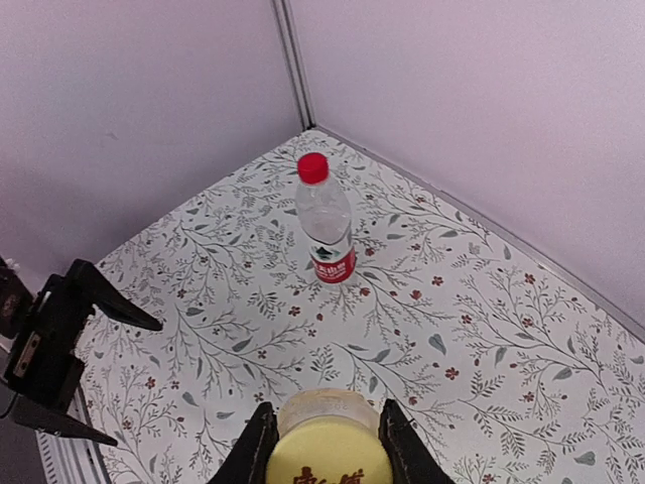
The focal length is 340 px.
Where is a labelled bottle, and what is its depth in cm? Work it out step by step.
Location: (324, 207)
Endpoints: (302, 225), (350, 210)
Size in the image = sqrt((350 - 302)^2 + (225 - 210)^2) = 50 px
Real size: about 5.9 cm
Depth = focal length * real size / size in the image = 340 * 5.9 / 50 = 40.1 cm
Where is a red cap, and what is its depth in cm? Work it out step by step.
Location: (312, 165)
Endpoints: (312, 152), (312, 184)
Size in the image = 184 - 152 = 32 px
Real size: about 3.3 cm
Depth = focal length * real size / size in the image = 340 * 3.3 / 32 = 35.1 cm
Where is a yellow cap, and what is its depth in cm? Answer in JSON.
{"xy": [330, 449], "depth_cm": 7.2}
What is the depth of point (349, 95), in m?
0.676
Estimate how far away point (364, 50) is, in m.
0.560
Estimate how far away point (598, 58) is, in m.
0.256
